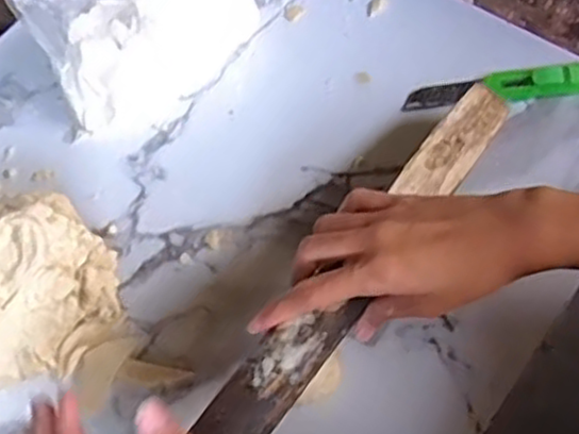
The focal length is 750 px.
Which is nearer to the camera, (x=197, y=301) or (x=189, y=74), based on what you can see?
(x=197, y=301)

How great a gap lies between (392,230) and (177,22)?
0.263 meters

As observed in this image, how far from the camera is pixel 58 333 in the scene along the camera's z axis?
0.508 m

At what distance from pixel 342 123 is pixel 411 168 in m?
0.105

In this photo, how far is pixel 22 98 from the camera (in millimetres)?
628

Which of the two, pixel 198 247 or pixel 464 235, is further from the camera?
pixel 198 247

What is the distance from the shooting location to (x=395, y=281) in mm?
393

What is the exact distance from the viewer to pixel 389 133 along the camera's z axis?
1.792 feet

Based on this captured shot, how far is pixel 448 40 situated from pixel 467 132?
0.118 m

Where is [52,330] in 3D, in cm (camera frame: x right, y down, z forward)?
(-14.5, 7.1, 50.6)

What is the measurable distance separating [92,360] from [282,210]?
157 mm

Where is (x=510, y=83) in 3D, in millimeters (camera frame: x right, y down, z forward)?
(162, -99, 537)

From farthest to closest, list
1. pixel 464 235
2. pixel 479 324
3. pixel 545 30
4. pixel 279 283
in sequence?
1. pixel 545 30
2. pixel 279 283
3. pixel 479 324
4. pixel 464 235

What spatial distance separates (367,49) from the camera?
585mm

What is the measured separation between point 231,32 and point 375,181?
172mm

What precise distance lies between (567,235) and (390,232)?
3.66 inches

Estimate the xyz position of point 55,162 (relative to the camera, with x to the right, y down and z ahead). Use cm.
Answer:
(-17.1, -4.1, 59.9)

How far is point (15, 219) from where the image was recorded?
49.7 cm

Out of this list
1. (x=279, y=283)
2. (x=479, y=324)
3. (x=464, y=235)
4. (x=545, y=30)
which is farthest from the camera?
(x=545, y=30)

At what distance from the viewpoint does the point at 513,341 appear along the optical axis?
1.514 feet

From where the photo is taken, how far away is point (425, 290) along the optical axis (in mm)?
390

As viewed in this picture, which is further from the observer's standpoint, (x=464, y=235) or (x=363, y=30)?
(x=363, y=30)

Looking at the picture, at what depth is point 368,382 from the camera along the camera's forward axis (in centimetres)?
47.8
